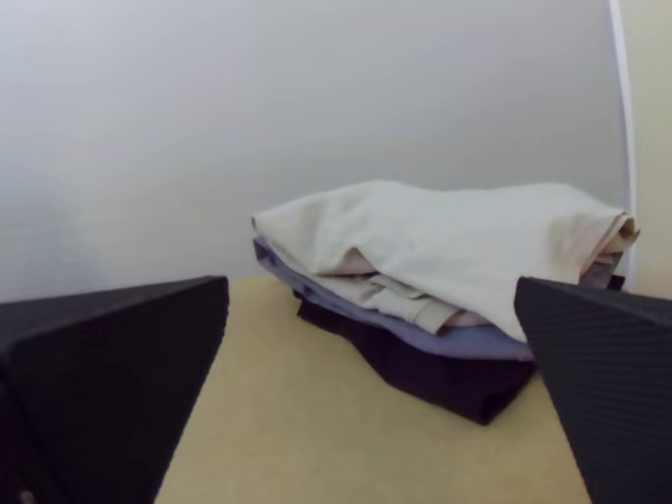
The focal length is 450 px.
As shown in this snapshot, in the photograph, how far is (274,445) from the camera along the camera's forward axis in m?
0.281

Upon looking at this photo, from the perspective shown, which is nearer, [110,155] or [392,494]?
[392,494]

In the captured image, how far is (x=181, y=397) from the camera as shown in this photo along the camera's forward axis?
8.5 cm

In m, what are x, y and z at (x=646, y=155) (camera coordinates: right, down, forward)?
(0.529, -0.147, 0.624)

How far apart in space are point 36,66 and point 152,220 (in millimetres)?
313

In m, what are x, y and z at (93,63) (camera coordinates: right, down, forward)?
(-0.365, -0.257, 0.549)

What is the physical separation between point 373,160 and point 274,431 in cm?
42.6

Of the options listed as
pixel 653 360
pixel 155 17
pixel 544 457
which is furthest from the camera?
pixel 155 17

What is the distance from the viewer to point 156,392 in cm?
7.7

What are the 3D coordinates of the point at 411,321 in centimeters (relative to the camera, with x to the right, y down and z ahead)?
(5.3, 5.0, 31.3)

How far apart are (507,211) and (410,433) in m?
0.177

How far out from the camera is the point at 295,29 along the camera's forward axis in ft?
1.825

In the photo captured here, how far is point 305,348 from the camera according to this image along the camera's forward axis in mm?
393

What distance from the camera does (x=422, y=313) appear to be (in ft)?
1.006

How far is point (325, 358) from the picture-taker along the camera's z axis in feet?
1.219

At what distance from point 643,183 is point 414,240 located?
1.940ft

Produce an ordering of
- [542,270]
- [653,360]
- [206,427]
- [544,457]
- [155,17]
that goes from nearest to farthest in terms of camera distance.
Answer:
1. [653,360]
2. [544,457]
3. [542,270]
4. [206,427]
5. [155,17]

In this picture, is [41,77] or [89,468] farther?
[41,77]

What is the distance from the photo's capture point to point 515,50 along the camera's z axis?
0.581m

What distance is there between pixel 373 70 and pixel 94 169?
440mm

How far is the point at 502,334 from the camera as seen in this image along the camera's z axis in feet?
0.917

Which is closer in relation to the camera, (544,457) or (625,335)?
(625,335)

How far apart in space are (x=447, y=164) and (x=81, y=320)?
0.621 metres
